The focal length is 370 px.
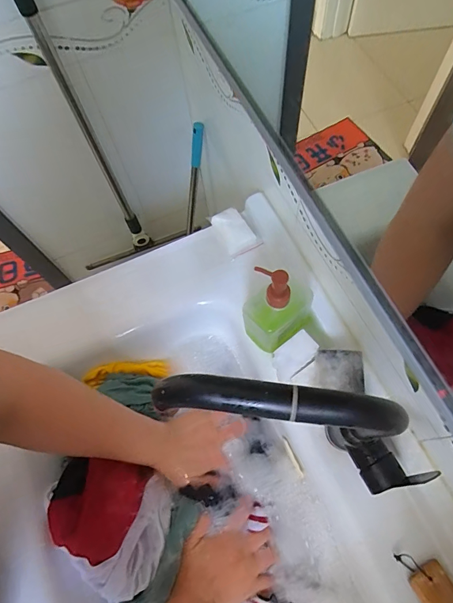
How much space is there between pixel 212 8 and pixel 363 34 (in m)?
1.950

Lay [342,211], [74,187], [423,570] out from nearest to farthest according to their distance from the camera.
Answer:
[423,570], [342,211], [74,187]

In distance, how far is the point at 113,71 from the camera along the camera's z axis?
72.3cm

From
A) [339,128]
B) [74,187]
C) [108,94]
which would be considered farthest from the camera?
[339,128]

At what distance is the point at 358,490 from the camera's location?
0.435 metres

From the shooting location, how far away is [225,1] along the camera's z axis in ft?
2.153

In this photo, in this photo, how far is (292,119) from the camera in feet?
3.002

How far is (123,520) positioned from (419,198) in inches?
19.23

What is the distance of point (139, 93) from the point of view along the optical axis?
80.9 centimetres

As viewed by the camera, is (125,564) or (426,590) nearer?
(426,590)

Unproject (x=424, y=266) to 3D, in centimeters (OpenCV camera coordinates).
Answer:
(23.3, -4.0, 43.2)

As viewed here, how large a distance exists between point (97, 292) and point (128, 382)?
139 mm

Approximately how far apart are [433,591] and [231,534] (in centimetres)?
22.9

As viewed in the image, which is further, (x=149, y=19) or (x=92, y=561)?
(x=149, y=19)

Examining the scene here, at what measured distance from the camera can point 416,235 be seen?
1.346 ft

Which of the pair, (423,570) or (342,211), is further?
(342,211)

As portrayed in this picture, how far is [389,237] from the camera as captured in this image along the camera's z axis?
43.3cm

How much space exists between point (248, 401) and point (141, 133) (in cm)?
86.2

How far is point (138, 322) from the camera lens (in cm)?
54.7

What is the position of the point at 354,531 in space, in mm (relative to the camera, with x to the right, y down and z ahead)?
(151, 272, 429)

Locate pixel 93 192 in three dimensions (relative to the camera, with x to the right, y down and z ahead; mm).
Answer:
(-318, -261, 905)

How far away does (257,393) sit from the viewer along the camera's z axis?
0.774 feet

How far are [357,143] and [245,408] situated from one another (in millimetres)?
1806
